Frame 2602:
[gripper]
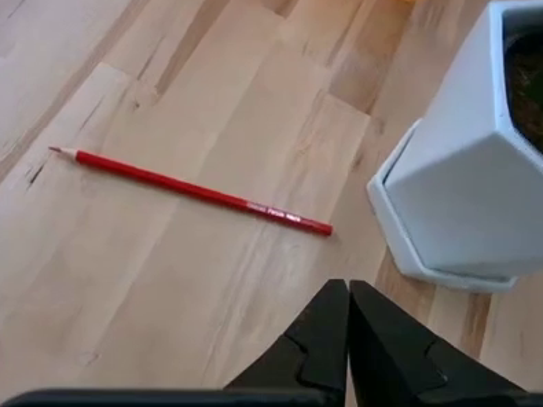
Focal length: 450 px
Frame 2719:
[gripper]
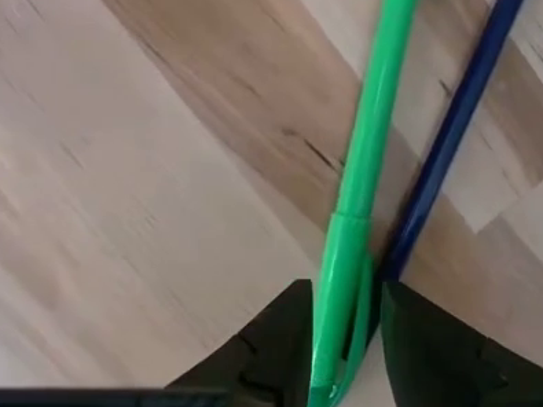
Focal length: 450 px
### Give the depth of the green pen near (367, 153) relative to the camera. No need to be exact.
13 cm

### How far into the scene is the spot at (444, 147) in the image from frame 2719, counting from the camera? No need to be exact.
13 cm

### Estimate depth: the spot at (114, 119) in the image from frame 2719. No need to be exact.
13 cm

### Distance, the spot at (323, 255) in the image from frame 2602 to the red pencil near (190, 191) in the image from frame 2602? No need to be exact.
9 cm

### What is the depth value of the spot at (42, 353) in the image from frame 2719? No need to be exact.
13 cm

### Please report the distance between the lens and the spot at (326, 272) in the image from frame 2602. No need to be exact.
28 cm

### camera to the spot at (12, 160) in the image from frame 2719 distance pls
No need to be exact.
13 cm

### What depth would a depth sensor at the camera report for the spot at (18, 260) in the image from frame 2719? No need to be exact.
13 cm

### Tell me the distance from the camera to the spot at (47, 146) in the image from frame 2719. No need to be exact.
13 cm

